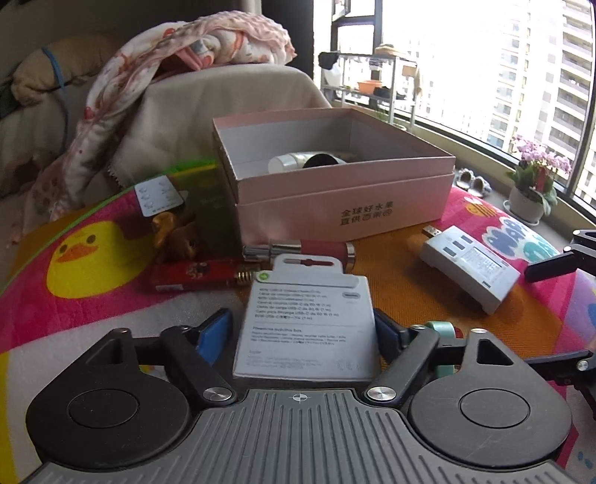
The spot at pixel (x=206, y=29) is how far from the camera? No need to be exact. Spell it out.
=> Twenty-nine centimetres.
Of the spot at pixel (x=360, y=70) and the spot at pixel (x=73, y=241), is the latter farther from the camera?
=> No.
Of the spot at pixel (x=338, y=88) and the spot at pixel (x=487, y=54), which sits deeper in the scene?
=> The spot at pixel (x=338, y=88).
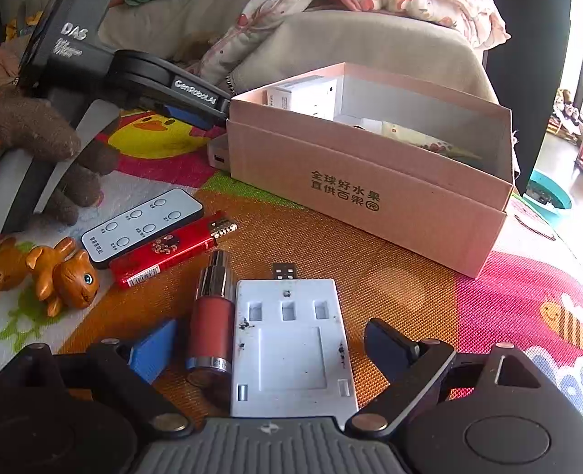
The spot at pixel (x=104, y=286) is how far from the camera? No need to be exact. Spell it out.
=> Seventeen centimetres.
Of the spot at pixel (x=72, y=80) and the spot at pixel (x=290, y=399), is the latter farther from the camera?
=> No.
Of the spot at pixel (x=116, y=10) and the spot at pixel (x=341, y=39), which sits deeper in the scene?
=> The spot at pixel (x=116, y=10).
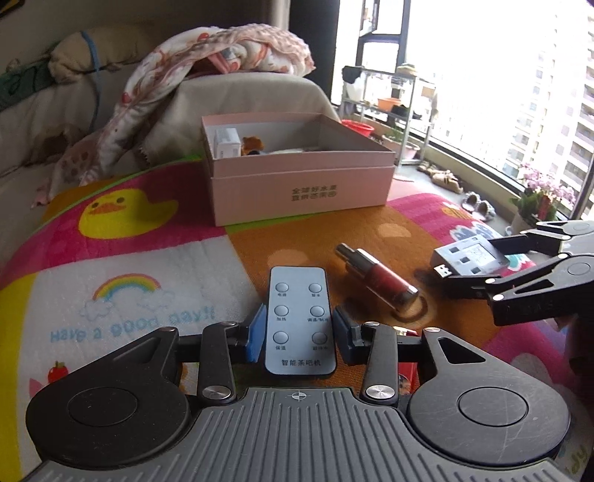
The spot at pixel (x=263, y=38) is how far from the camera? No need to be exact. Spell it out.
=> Thirty-nine centimetres.
Of the spot at pixel (x=458, y=314) and the spot at pixel (x=379, y=339), is the latter farther from the camera?
=> No.
Of the spot at pixel (x=401, y=98) and the spot at pixel (x=123, y=218), which sits deeper in the scene?
=> The spot at pixel (x=401, y=98).
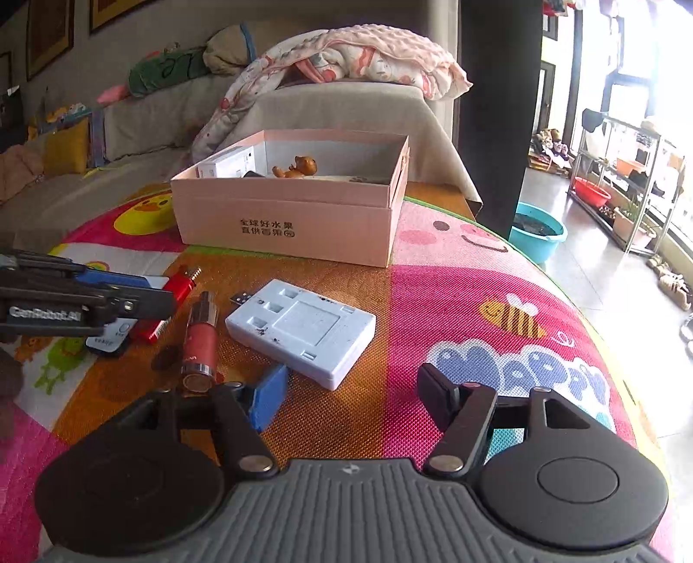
The spot at pixel (x=83, y=311) is how far from the camera? No need to be exact. Spell it out.
=> Twelve centimetres.
Of the spot at pixel (x=499, y=160) and the spot at pixel (x=521, y=204), is the latter farther from the camera?
=> Yes.
Of the spot at pixel (x=586, y=241) and the spot at pixel (x=586, y=171), which sits deeper in the scene?
=> The spot at pixel (x=586, y=171).
